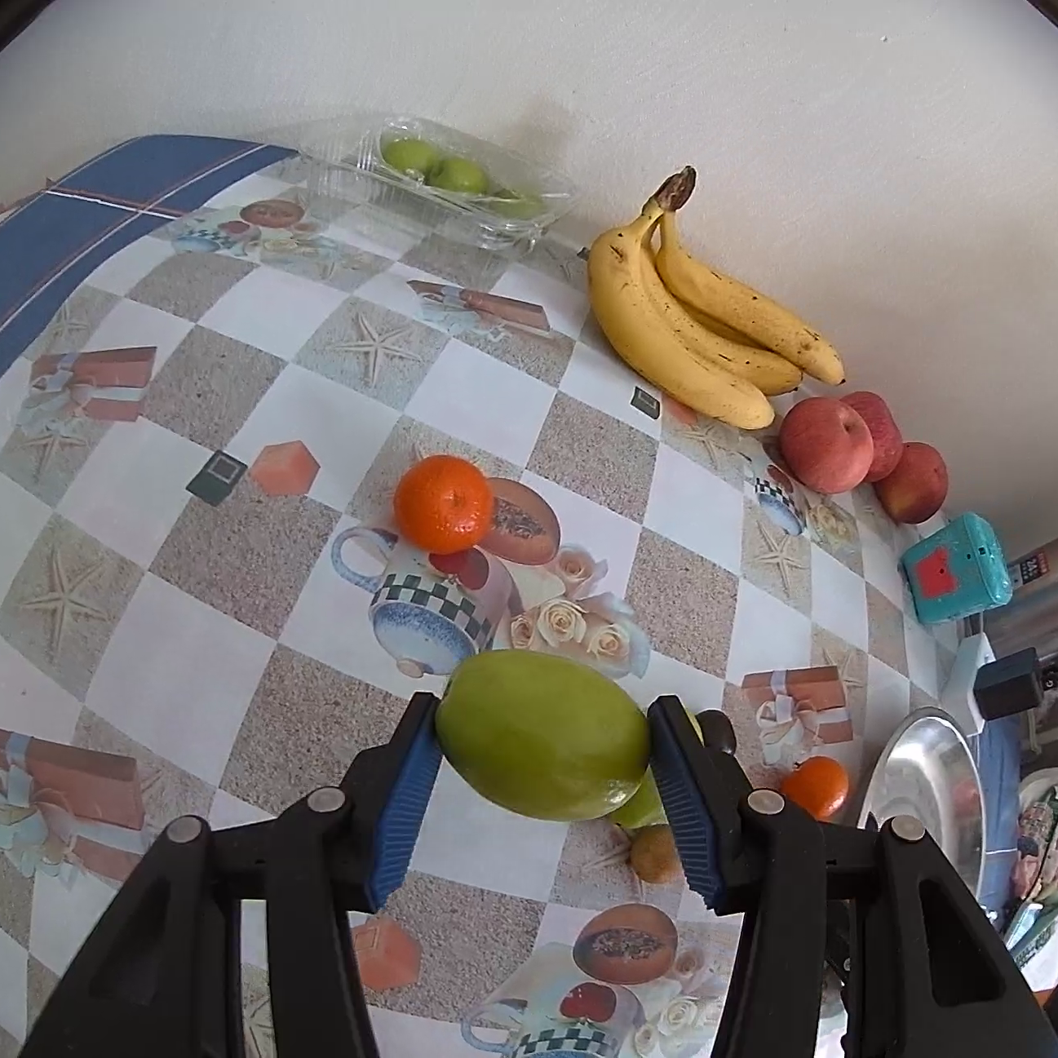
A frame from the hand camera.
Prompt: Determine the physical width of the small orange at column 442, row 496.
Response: Looks like 1.5 inches.

